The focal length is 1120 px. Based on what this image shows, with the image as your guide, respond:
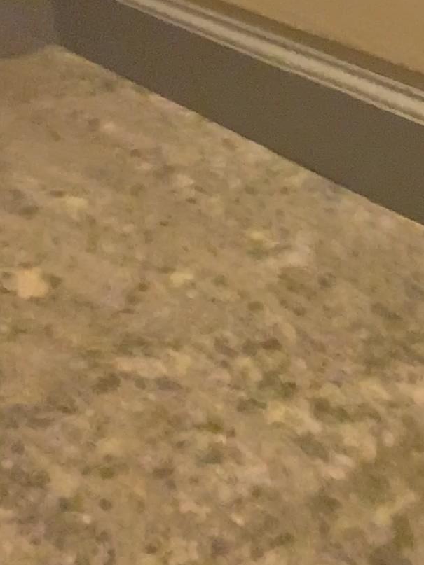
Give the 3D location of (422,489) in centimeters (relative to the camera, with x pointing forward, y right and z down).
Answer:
(186, 35, 35)

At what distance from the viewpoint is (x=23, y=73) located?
3685mm

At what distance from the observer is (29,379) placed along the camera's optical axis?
7.31 feet

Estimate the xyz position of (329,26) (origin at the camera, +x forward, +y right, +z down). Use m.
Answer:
(2.76, 0.29, -0.63)

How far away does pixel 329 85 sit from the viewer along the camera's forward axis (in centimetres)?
277

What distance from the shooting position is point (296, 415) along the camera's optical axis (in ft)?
6.76

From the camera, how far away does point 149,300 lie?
2.43 meters

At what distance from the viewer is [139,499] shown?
6.26 ft

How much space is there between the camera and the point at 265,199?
2796 mm

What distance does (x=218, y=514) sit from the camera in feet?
6.09

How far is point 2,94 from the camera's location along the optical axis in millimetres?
3544

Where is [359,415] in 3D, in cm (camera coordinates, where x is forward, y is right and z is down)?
(205, 27, 24)
